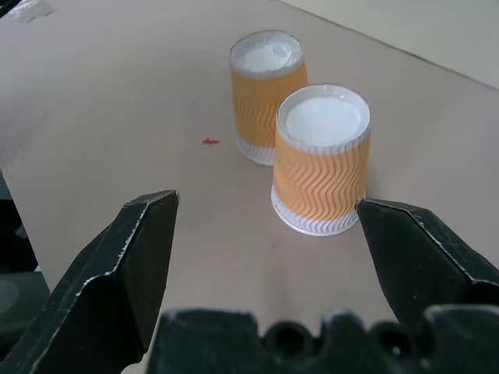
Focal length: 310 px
Give me the width of the cup at <323, 134>, please. Report lengths in mm. Roughly is fine. 57
Tell me the actual length of the cup at <323, 134>. Report lengths in mm. Roughly is fine. 107
